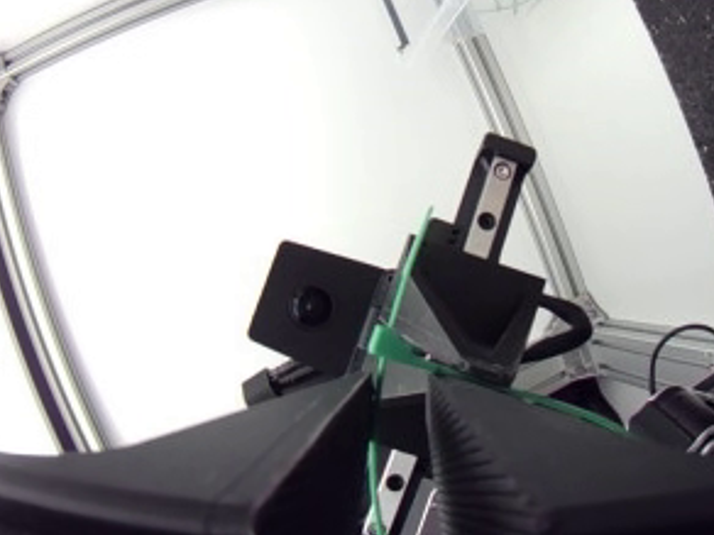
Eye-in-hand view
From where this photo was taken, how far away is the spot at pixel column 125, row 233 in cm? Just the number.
75.7

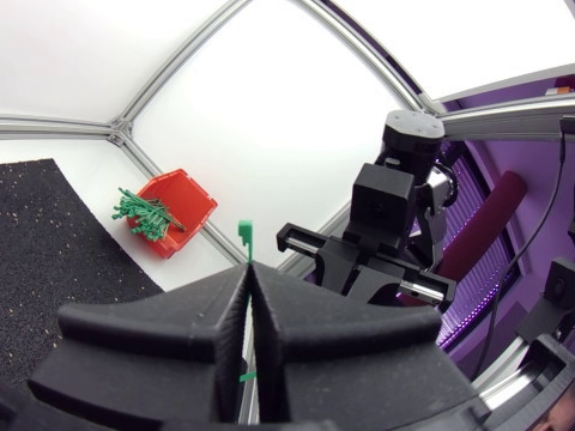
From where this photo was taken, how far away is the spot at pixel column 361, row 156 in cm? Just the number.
80.2

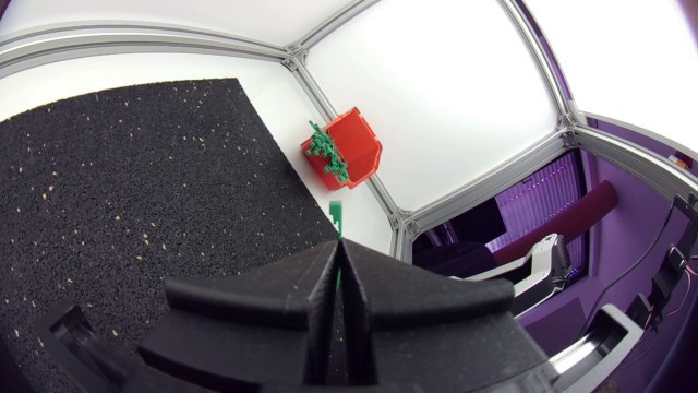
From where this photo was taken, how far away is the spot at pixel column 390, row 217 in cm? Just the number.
83.7

